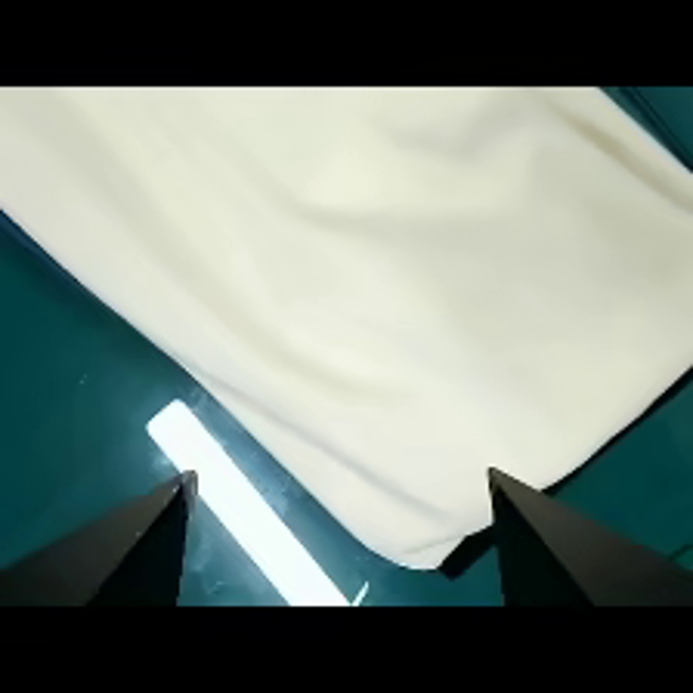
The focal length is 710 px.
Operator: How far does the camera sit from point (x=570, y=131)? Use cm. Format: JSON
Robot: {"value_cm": 32.6}
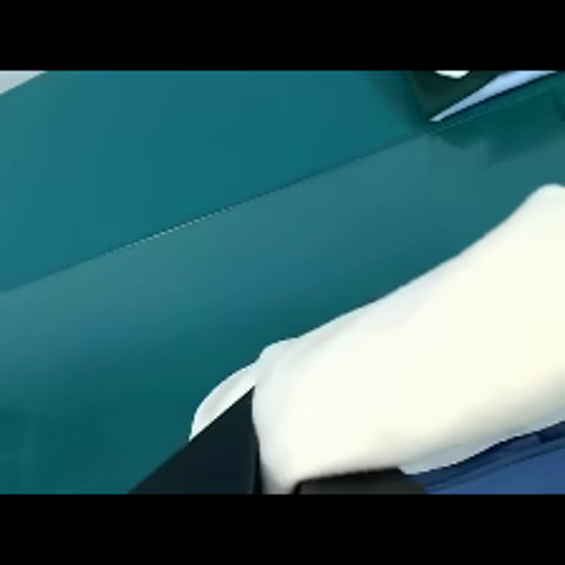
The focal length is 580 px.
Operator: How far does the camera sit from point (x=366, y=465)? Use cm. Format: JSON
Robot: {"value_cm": 11.2}
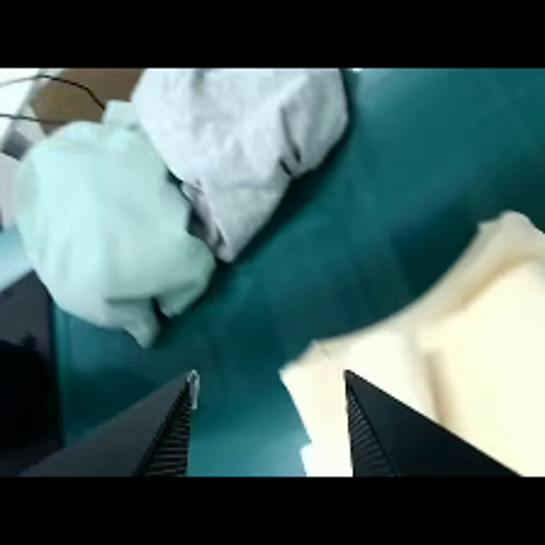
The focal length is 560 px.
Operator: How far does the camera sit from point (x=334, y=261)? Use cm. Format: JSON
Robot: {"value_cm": 41.4}
